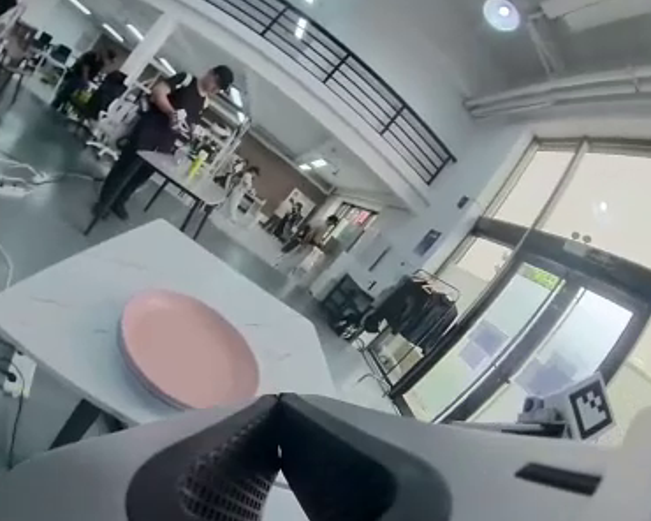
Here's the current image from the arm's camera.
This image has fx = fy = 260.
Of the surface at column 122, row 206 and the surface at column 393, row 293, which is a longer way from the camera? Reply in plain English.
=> The surface at column 393, row 293, by depth.
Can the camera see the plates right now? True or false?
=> True.
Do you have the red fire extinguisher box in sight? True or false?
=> False.
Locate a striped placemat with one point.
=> This image doesn't seem to have a striped placemat in it.
